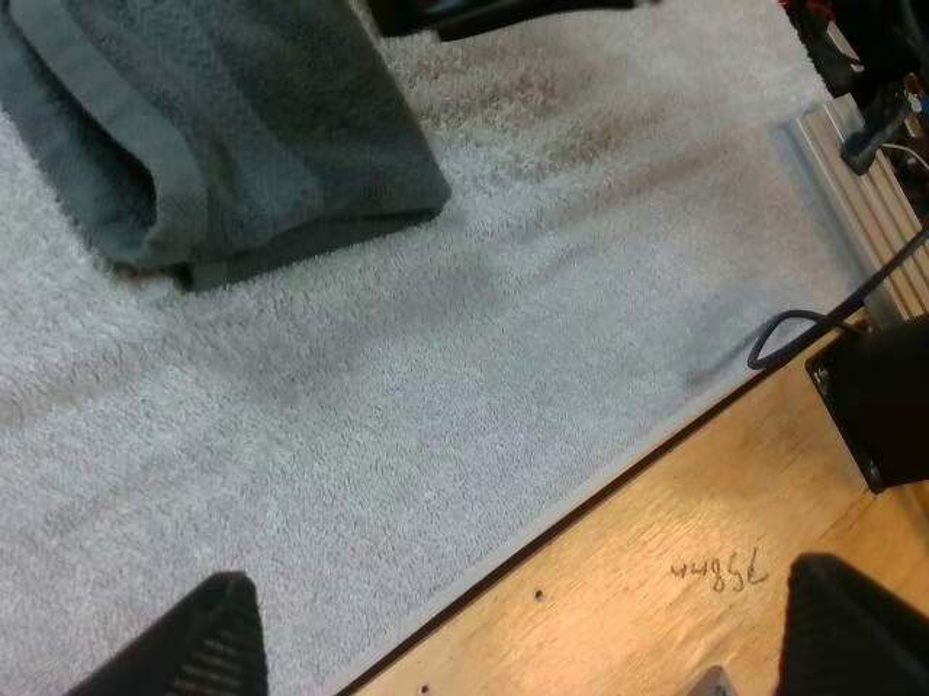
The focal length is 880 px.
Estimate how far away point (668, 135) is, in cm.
53.1
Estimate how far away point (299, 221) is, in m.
0.34
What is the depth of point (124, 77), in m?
0.32
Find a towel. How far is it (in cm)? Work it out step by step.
Position in the image: (224, 141)
Opposite edges: (28, 144), (426, 144)
Size in the image = 426 - 28 = 398 px
Physical size ≈ 15.9 cm
Depth = focal length * physical size / size in the image = 880 * 15.9 / 398 = 35.2 cm
